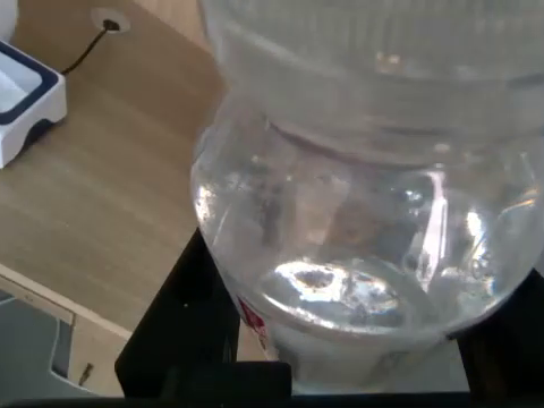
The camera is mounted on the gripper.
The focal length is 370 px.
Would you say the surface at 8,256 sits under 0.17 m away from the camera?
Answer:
no
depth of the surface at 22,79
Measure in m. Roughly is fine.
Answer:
0.42 m
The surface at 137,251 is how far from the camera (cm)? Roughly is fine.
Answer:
46 cm
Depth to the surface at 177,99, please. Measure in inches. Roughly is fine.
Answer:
23 in
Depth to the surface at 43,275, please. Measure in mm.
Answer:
401 mm
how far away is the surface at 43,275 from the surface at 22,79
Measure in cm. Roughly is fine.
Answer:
21 cm
